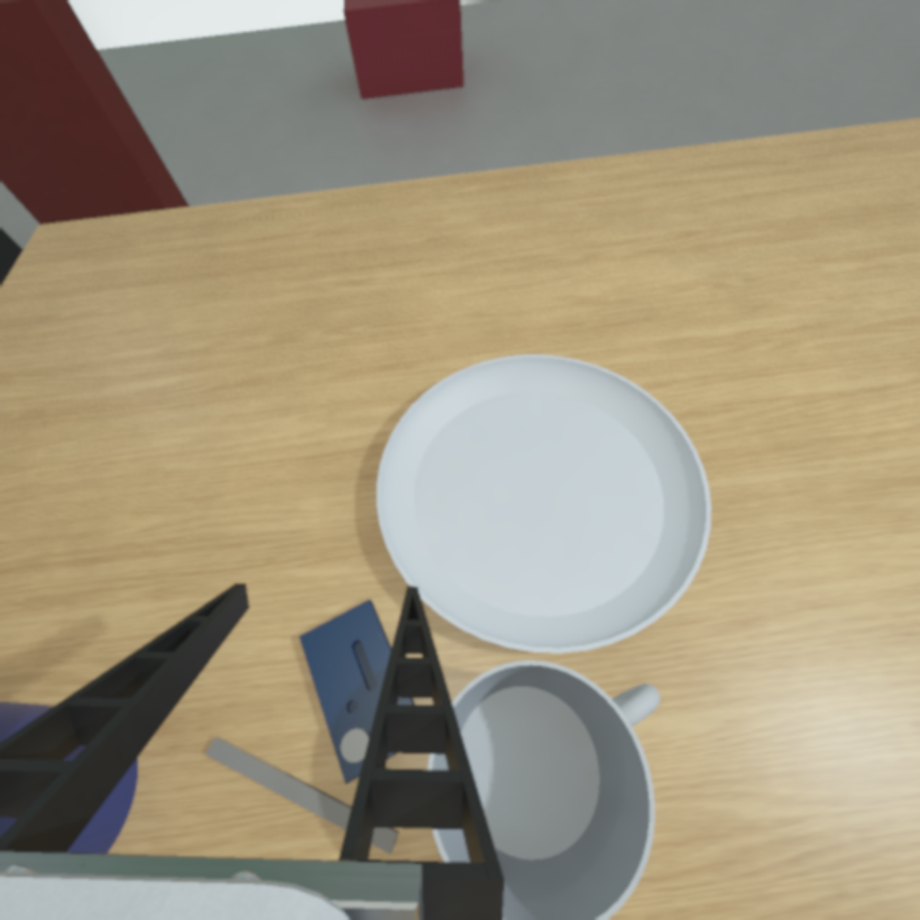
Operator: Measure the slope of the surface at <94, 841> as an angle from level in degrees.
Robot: 87
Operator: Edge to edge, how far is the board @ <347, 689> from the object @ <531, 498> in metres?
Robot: 0.029
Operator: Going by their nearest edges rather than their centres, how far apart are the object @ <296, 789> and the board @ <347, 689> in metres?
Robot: 0.009
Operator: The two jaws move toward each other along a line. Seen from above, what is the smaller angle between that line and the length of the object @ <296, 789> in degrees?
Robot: 20
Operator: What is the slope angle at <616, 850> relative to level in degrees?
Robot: 87
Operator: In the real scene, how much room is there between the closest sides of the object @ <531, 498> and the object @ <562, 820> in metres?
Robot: 0.013
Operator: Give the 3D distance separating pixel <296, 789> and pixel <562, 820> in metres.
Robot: 0.146
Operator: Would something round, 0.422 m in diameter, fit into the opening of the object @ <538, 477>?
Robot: no
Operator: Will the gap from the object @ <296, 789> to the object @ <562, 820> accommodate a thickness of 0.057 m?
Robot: no
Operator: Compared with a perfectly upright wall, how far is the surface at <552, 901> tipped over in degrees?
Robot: 3
